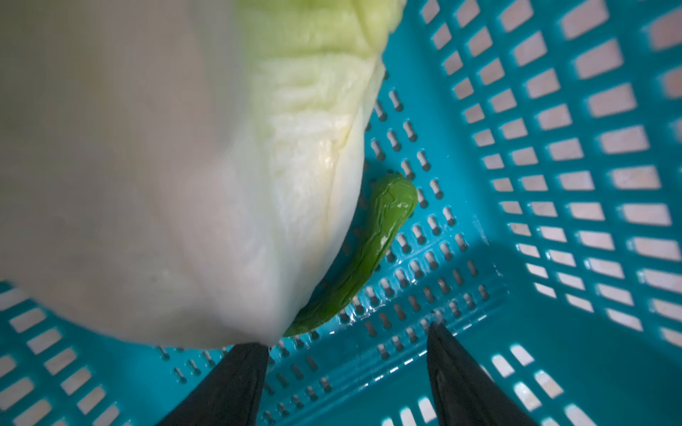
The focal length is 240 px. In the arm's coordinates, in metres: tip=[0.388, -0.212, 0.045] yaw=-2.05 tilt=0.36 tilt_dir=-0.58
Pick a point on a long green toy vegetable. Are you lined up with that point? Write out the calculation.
Long green toy vegetable: pixel (394, 194)
Where the gripper would land: (340, 310)
Gap right in the image ~ 0.025 m
Gap up in the image ~ 0.052 m
Image right, in the arm's axes = (cos(yaw), sin(yaw)) = (cos(-2.05), sin(-2.05)) = (-0.461, -0.887)
Image up, in the arm's axes = (-sin(yaw), cos(yaw)) = (0.887, -0.461)
Move = gap right * image right + gap up * image up = 0.025 * (-0.461, -0.887) + 0.052 * (0.887, -0.461) = (0.035, -0.046) m
Target = tip + move = (0.388, -0.212) + (0.035, -0.046) = (0.423, -0.258) m
Distance to move = sqrt(0.035**2 + (-0.046)**2) = 0.058 m
Lined up (within 0.02 m)? 0.058 >= 0.02, so no
